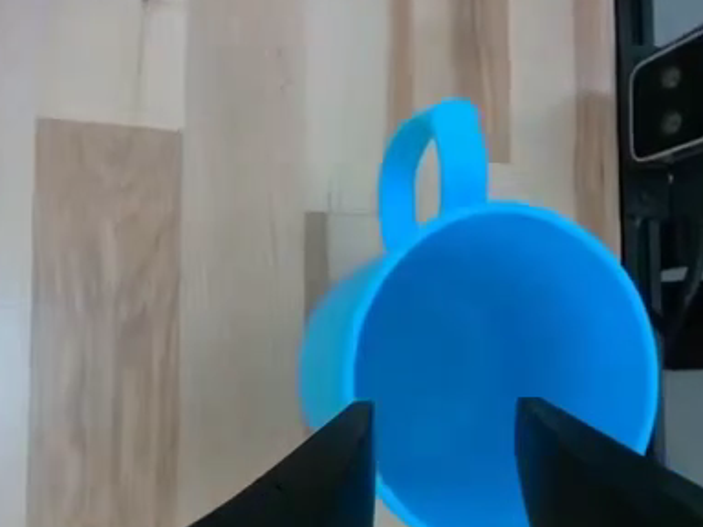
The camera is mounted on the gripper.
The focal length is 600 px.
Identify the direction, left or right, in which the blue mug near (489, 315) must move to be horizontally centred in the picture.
Left

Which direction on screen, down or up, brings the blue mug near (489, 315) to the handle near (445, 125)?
Up

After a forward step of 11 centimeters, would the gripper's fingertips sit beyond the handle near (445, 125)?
Yes

